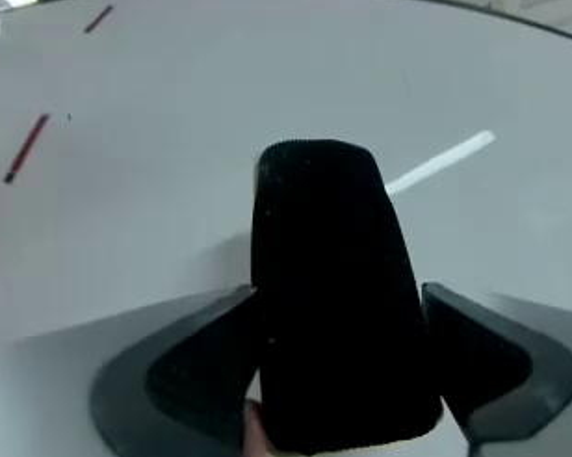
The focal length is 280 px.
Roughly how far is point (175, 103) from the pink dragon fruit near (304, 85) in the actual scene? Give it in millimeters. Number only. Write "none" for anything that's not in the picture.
none

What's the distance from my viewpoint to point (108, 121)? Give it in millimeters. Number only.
191

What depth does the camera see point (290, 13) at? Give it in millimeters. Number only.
247

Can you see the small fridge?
No

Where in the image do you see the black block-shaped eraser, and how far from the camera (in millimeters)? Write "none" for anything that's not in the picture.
(331, 294), 106 mm

